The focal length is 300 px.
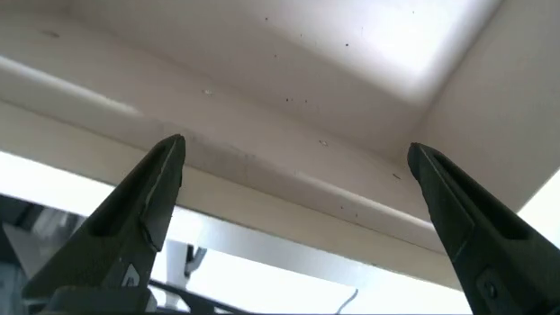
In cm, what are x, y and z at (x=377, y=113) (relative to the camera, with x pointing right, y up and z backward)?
(9.9, 4.4, -29.8)

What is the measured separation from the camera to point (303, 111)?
0.291 meters

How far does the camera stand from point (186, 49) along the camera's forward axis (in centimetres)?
25.4

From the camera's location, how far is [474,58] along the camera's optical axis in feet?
0.829

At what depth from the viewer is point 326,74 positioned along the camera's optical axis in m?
0.278

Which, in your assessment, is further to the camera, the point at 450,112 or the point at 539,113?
the point at 450,112

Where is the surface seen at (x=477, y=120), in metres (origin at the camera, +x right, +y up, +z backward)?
(0.155, 0.029, -0.231)

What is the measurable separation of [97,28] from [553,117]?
329 millimetres

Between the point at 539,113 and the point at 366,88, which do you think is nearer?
the point at 539,113

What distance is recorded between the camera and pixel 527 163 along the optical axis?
0.186 meters

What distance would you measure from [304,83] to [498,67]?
154mm

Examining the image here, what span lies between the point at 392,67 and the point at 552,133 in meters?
0.136

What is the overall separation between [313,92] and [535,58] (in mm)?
164

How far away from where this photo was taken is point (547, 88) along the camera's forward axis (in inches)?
7.41

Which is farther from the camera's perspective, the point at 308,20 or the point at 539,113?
the point at 308,20

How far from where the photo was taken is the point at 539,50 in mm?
201

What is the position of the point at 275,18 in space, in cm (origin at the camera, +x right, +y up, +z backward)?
(-0.4, 11.9, -25.2)

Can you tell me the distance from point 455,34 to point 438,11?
26 millimetres

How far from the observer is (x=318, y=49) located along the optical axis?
26.7 cm

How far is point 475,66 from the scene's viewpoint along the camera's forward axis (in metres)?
0.248

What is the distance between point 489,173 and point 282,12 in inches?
7.98
